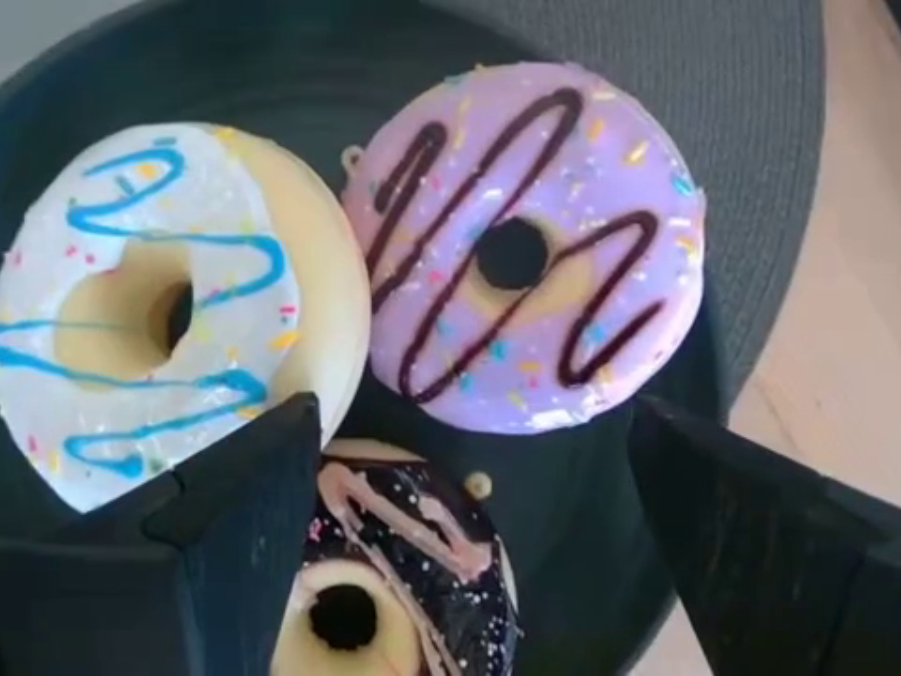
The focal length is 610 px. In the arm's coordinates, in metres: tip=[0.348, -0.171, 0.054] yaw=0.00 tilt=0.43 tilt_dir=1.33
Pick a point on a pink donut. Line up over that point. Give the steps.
Pink donut: pixel (522, 199)
Going straight down, the gripper lands at: (456, 431)
Offset right in the image ≈ 0.012 m
Offset up in the image ≈ 0.048 m
Image right, in the arm's axes = (cos(yaw), sin(yaw)) = (cos(0.00), sin(0.00)) = (1.000, 0.000)
Image up, in the arm's axes = (-sin(yaw), cos(yaw)) = (0.000, 1.000)
Move = offset right · image right + offset up · image up = 0.012 · (1.000, 0.000) + 0.048 · (0.000, 1.000) = (0.012, 0.048) m
New position = tip + move = (0.348, -0.171) + (0.012, 0.048) = (0.360, -0.123) m
Length of the move = √(0.012² + 0.048²) = 0.049 m
Already lined up (within 0.02 m)? 0.049 ≥ 0.02, so no
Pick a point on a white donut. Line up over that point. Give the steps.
White donut: pixel (184, 209)
Going straight down, the gripper lands at: (456, 431)
Offset right in the image ≈ -0.055 m
Offset up in the image ≈ 0.044 m
Image right, in the arm's axes = (cos(yaw), sin(yaw)) = (cos(0.00), sin(0.00)) = (1.000, 0.000)
Image up, in the arm's axes = (-sin(yaw), cos(yaw)) = (0.000, 1.000)
Move = offset right · image right + offset up · image up = -0.055 · (1.000, 0.000) + 0.044 · (0.000, 1.000) = (-0.055, 0.044) m
New position = tip + move = (0.348, -0.171) + (-0.055, 0.044) = (0.293, -0.127) m
Length of the move = √((-0.055)² + 0.044²) = 0.070 m
Already lined up (within 0.02 m)? 0.070 ≥ 0.02, so no
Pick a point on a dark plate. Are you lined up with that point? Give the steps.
Dark plate: pixel (301, 72)
Going straight down, the gripper lands at: (456, 431)
Offset right in the image ≈ -0.036 m
Offset up in the image ≈ 0.088 m
Image right, in the arm's axes = (cos(yaw), sin(yaw)) = (cos(0.00), sin(0.00)) = (1.000, 0.000)
Image up, in the arm's axes = (-sin(yaw), cos(yaw)) = (0.000, 1.000)
Move = offset right · image right + offset up · image up = -0.036 · (1.000, 0.000) + 0.088 · (0.000, 1.000) = (-0.036, 0.088) m
New position = tip + move = (0.348, -0.171) + (-0.036, 0.088) = (0.312, -0.083) m
Length of the move = √((-0.036)² + 0.088²) = 0.095 m
Lined up (within 0.02 m)? 0.095 ≥ 0.02, so no
